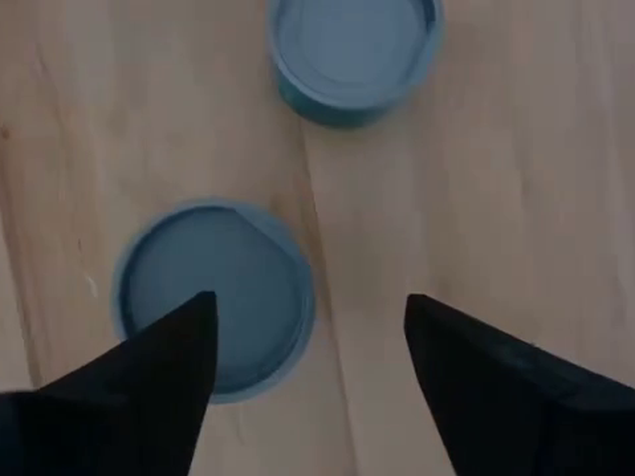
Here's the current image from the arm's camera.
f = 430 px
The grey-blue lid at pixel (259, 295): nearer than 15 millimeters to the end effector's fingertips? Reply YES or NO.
NO
